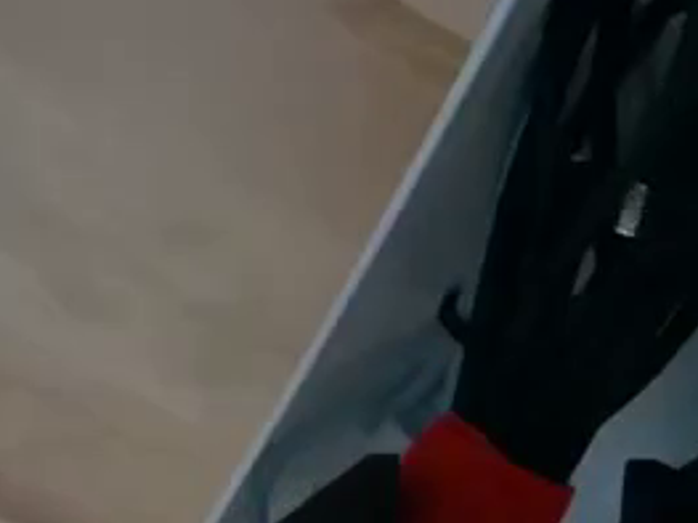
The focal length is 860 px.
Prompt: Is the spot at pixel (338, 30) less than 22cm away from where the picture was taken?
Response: Yep

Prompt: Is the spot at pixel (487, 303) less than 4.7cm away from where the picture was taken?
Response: Nope

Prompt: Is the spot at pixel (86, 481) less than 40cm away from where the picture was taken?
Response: Yep

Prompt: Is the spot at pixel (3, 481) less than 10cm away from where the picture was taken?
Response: Nope

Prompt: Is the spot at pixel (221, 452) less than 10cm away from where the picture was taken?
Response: Nope

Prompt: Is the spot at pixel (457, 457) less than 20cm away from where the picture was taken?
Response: Yep

